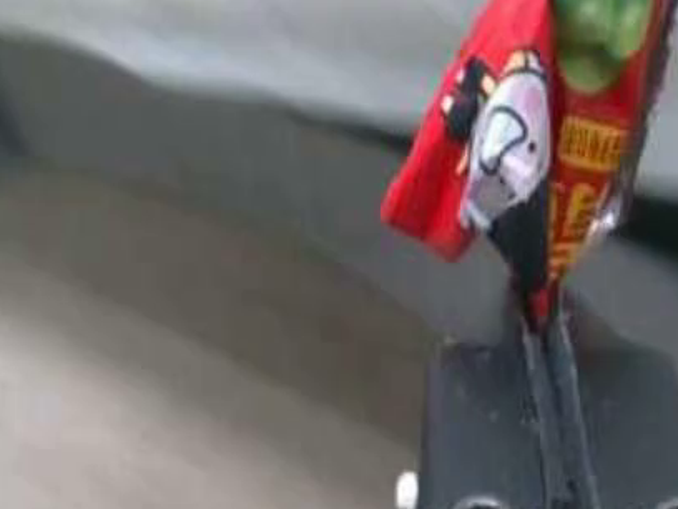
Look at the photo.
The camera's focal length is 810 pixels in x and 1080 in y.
depth reading for the surface at (52,223) - 871 millimetres.
additional distance the surface at (190,370) beyond the surface at (351,20) - 319 millimetres.
estimated depth of the surface at (258,281) - 750 millimetres.
the surface at (75,30) or the surface at (54,300) farther away - The surface at (54,300).
